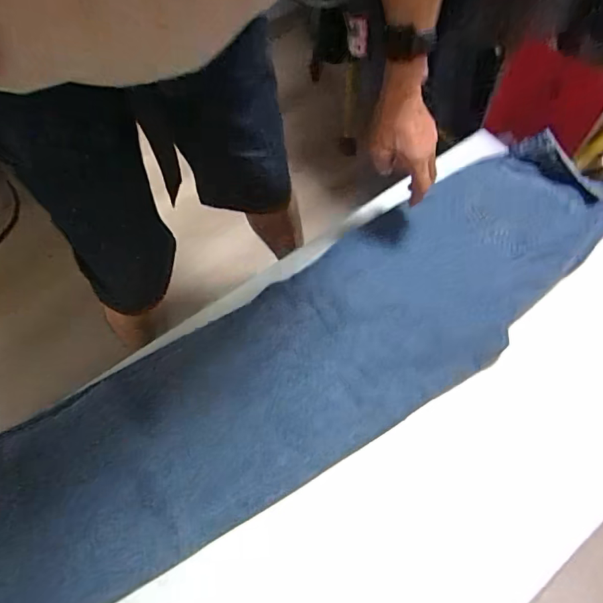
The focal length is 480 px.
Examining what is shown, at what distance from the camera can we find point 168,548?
20.14 inches

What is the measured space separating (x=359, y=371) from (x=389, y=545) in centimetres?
23.0

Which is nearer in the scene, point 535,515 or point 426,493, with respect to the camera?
point 535,515

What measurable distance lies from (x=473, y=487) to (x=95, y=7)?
65.1 cm

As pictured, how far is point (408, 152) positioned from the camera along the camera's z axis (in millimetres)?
576

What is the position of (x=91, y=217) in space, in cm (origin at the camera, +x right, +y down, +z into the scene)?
(-28.0, -11.1, 63.1)

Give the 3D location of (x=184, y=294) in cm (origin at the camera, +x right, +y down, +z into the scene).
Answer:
(-26.0, -1.5, 105.1)

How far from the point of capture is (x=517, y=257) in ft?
2.258

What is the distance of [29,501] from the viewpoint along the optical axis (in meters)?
0.514

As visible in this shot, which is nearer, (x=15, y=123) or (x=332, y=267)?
(x=15, y=123)

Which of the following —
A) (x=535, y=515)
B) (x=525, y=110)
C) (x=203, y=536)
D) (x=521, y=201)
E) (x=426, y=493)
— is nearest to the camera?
(x=203, y=536)

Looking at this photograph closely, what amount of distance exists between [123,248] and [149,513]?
1.154 feet

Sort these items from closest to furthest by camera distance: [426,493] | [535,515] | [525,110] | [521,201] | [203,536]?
1. [203,536]
2. [535,515]
3. [426,493]
4. [521,201]
5. [525,110]

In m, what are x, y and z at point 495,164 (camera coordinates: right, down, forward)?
(0.295, -0.209, 0.754)

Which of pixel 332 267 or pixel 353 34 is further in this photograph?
pixel 332 267

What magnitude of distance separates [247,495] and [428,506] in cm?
25.5

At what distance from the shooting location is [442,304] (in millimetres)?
625

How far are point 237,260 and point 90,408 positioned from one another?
575mm

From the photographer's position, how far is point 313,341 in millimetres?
597

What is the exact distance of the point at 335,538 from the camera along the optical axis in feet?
2.057

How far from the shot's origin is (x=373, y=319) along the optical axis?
60.8 cm

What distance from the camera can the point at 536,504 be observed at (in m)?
0.602

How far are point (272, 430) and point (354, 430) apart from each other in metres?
0.097
